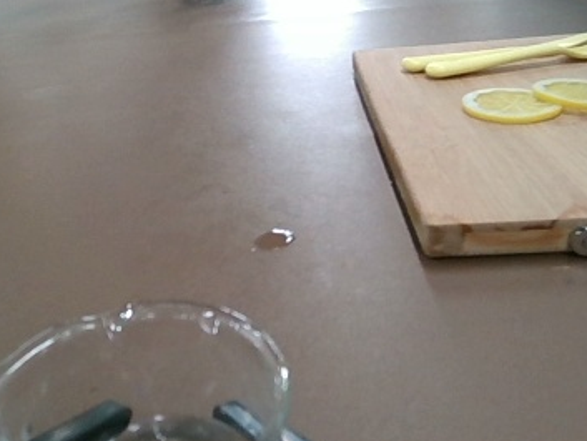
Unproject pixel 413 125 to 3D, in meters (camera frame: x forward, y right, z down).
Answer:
(0.395, 0.071, -0.058)

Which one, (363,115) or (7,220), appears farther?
(363,115)

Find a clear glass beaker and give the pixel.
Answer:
(130, 440)

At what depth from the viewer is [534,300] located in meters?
0.263

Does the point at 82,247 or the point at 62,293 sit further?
the point at 82,247

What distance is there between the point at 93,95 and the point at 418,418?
468 mm

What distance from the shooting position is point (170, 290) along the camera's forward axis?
0.283 metres

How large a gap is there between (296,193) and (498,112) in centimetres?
13.4

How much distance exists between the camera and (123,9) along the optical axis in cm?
105.6

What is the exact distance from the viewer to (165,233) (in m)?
0.332

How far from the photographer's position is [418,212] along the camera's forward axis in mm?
299

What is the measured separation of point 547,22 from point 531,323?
52.6 centimetres

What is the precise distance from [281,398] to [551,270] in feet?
0.625

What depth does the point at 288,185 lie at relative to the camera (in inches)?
14.75

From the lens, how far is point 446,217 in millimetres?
289

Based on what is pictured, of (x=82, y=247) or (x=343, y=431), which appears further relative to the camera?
(x=82, y=247)

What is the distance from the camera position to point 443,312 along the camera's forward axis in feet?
0.852

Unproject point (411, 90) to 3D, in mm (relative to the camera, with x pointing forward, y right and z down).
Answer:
(457, 82, -91)
